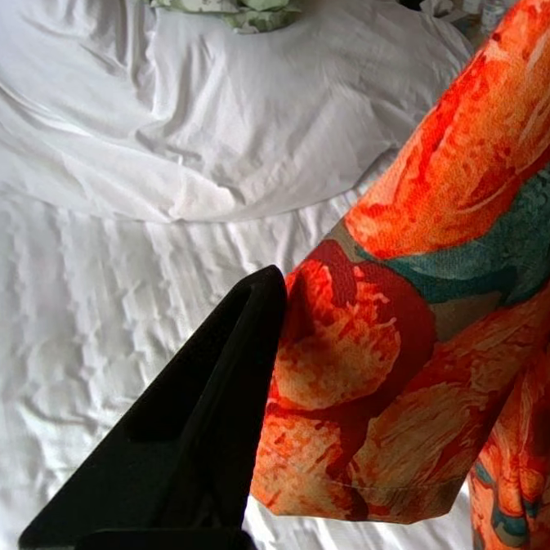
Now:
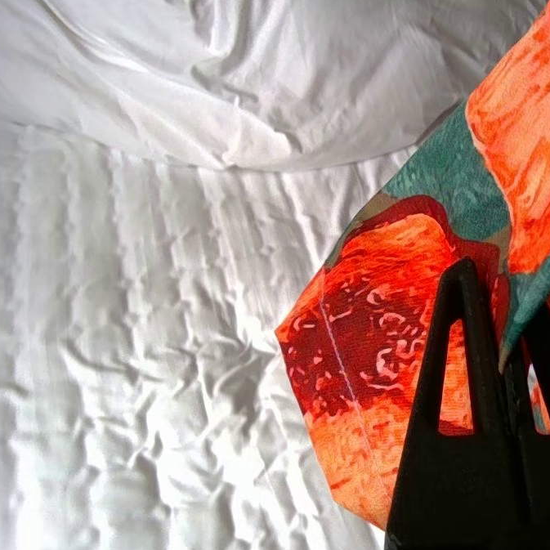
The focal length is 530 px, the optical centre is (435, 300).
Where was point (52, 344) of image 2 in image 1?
[10, 402]
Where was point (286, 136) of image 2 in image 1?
[229, 190]
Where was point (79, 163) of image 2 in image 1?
[26, 223]
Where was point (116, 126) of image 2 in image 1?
[63, 187]
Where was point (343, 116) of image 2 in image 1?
[282, 169]
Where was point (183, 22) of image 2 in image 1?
[125, 90]
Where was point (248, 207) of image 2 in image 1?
[195, 257]
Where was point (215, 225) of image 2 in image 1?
[165, 277]
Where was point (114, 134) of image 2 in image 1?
[61, 194]
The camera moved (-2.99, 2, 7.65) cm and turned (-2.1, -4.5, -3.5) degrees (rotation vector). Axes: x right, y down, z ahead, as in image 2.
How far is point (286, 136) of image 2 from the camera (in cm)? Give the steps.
In image 1: (229, 190)
Lens distortion: small
With the camera's turn undone = (229, 190) rotated by (2.1, 4.5, 3.5) degrees = (282, 162)
Disparity in y = 162 - 136 = 26 px
Pixels from centre = 162 - 300 = -138 px
Depth = (focal length * move down - pixels from centre * move ahead) / disparity = (530 * 2 - (-138) * 7.65) / 26 = (1060 - (-1055.7)) / 26 = 2115.7 / 26 = 81.4 cm
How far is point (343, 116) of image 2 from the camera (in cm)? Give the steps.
In image 1: (282, 169)
Lens distortion: small
With the camera's turn undone = (282, 169) rotated by (2.1, 4.5, 3.5) degrees = (334, 143)
Disparity in y = 143 - 116 = 27 px
Pixels from centre = 143 - 300 = -157 px
Depth = (focal length * move down - pixels from centre * move ahead) / disparity = (530 * 2 - (-157) * 7.65) / 27 = (1060 - (-1201.05)) / 27 = 2261.05 / 27 = 83.7 cm
